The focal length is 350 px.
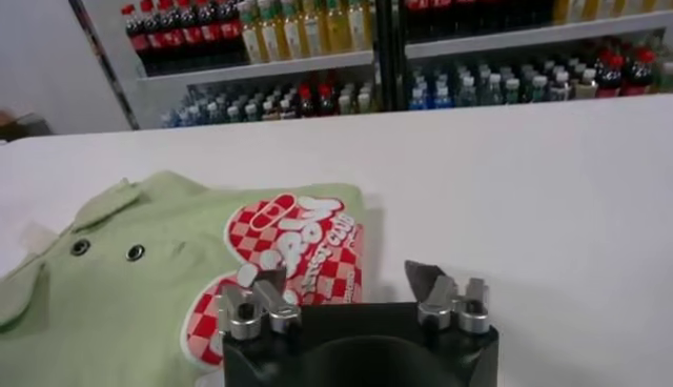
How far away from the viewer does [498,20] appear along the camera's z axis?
1.03m

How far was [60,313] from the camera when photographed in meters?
0.25

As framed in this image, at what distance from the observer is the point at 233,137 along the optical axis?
1.624ft

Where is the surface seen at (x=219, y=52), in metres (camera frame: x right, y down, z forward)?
(-0.426, -0.503, 1.206)

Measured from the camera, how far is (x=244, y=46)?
1194 millimetres

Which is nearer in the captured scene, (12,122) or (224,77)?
(224,77)

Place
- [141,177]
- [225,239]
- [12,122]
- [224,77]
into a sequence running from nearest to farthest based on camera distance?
[225,239], [141,177], [224,77], [12,122]

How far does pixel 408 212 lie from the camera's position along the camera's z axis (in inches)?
11.68

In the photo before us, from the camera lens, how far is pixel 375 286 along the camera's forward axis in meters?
0.24

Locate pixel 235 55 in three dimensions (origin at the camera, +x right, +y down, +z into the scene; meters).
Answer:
(-0.371, -0.492, 1.208)

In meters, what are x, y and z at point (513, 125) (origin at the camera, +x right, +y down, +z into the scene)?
(0.199, -0.080, 0.394)

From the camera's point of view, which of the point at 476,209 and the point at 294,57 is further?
the point at 294,57

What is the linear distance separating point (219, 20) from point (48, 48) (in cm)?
145.9

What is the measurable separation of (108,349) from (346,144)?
0.30 meters

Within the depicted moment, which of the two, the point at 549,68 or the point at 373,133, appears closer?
the point at 373,133

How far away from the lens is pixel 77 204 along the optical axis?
0.40 metres

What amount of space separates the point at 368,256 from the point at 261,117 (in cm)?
115.8

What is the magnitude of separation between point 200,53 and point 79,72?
1.26m

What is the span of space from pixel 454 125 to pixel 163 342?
0.37 meters

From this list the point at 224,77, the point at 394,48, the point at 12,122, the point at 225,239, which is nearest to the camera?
the point at 225,239

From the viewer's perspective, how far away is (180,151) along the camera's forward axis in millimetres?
478

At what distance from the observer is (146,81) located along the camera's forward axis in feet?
4.20

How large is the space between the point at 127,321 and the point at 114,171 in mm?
294
